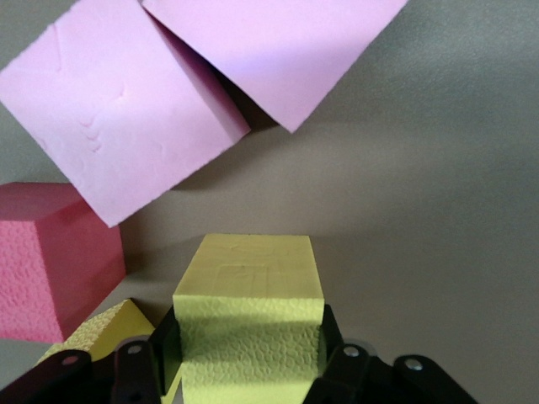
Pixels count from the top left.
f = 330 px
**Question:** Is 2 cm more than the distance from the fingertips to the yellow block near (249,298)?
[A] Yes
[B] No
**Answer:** B

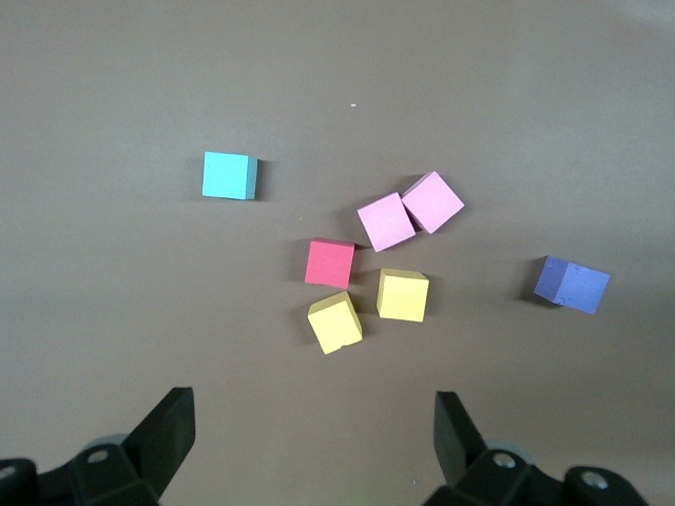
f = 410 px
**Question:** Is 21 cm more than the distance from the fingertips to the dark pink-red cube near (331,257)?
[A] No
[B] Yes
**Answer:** A

